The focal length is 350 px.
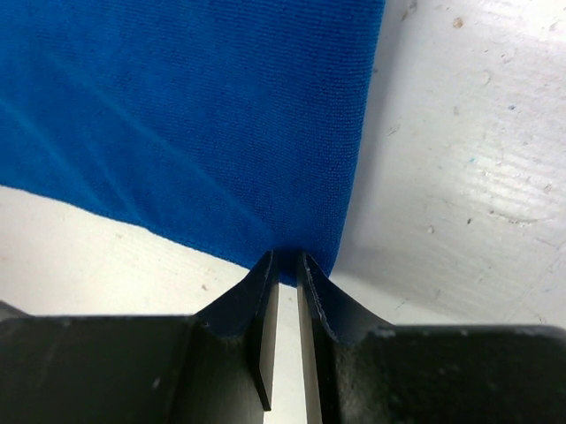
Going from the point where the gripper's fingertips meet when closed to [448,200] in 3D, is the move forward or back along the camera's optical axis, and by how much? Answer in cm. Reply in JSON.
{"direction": "back", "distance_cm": 1.8}

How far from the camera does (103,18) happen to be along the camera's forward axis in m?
0.129

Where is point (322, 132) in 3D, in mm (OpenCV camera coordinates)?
(12, -31, 126)

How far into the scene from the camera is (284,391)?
219 millimetres

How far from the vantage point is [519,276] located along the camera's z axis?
0.136 meters

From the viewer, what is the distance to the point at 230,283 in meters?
0.188

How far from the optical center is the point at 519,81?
107 millimetres

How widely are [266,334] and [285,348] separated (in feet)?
0.363

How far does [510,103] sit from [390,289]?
88 mm

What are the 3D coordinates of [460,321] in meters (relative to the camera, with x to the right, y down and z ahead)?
(0.076, 0.046, 0.154)

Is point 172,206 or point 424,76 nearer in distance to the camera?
point 424,76

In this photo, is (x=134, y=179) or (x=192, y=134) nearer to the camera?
(x=192, y=134)

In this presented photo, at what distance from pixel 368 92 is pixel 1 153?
19.7 centimetres

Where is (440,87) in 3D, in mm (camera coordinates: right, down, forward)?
(50, -43, 115)

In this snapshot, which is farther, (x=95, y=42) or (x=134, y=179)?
(x=134, y=179)

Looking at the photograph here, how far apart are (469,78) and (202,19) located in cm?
9.2

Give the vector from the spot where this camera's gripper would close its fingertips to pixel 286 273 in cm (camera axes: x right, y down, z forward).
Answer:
(0.0, 0.8, 1.3)

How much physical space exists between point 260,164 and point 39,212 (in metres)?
0.163

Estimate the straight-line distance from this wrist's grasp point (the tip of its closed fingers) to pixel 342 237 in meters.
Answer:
0.026

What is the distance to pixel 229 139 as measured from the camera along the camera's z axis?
0.137 meters

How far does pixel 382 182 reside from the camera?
13.6 cm

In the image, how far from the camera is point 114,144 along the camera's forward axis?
158 millimetres

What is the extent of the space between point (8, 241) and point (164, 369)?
27.7 cm

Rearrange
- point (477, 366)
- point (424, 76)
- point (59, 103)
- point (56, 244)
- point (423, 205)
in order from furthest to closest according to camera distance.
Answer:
point (56, 244) → point (59, 103) → point (423, 205) → point (424, 76) → point (477, 366)

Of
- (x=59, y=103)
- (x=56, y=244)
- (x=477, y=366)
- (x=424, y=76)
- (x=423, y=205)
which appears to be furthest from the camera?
(x=56, y=244)

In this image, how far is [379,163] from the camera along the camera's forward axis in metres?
0.133

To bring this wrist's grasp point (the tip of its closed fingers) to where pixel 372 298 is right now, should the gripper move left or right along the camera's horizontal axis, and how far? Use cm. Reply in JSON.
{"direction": "right", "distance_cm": 4.0}
